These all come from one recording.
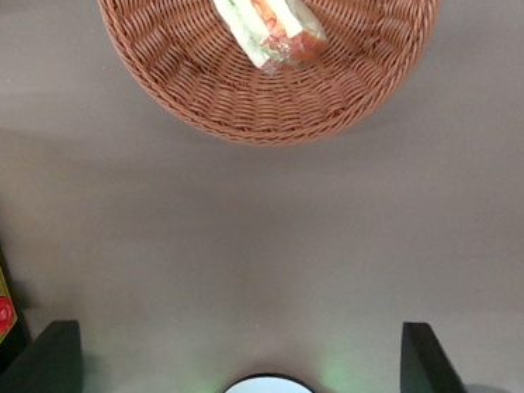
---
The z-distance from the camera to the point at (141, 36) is 49.4 cm.
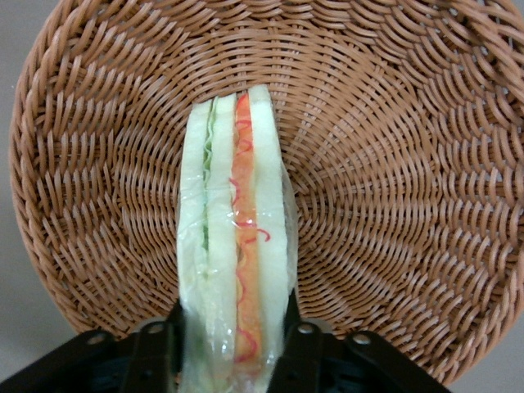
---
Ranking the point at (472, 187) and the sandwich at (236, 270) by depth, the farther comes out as the point at (472, 187).
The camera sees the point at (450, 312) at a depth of 18.9 cm.
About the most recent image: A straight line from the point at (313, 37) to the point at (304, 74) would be 2.1 cm long.
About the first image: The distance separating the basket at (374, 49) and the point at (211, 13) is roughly 15.6 cm.
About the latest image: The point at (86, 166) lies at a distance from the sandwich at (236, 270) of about 13.3 cm.
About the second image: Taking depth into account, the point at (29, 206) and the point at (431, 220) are 24.5 cm apart.
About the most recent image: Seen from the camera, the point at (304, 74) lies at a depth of 18.8 cm.
